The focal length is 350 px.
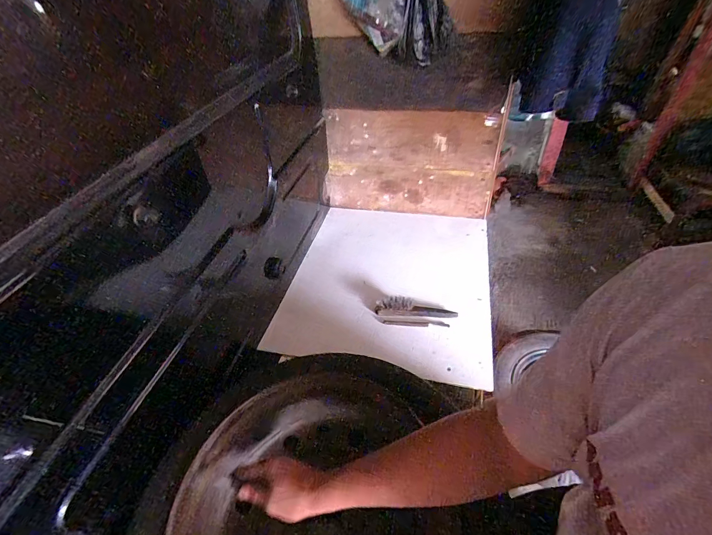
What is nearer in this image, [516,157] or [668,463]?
[668,463]

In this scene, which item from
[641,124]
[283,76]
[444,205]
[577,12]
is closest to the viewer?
[577,12]

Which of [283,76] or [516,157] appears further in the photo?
[516,157]

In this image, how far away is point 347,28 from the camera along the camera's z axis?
0.96 m

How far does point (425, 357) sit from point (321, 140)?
0.74 meters

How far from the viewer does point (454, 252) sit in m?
1.10

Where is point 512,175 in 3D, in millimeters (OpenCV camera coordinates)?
(1010, -591, 2249)

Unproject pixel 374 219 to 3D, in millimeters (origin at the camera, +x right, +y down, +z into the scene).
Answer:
(63, -164, 1194)

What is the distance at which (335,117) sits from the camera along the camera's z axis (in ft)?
3.42

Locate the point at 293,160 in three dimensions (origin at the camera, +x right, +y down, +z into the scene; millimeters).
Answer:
(-210, -361, 1176)

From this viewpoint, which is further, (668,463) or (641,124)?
(641,124)

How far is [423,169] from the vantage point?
3.607 ft

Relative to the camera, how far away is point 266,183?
2.750ft

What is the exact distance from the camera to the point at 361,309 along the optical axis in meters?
0.93

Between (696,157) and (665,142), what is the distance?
6.33 inches

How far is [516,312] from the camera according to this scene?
1.71 meters

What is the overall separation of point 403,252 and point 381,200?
22.0cm

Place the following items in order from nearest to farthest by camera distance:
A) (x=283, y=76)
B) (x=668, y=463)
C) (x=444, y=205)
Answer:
(x=668, y=463), (x=283, y=76), (x=444, y=205)

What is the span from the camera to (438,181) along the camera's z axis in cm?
112.2

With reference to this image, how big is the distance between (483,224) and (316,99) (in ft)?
2.12

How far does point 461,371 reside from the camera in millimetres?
791

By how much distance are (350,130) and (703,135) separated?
5.194 feet

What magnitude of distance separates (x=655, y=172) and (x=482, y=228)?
1.19 meters
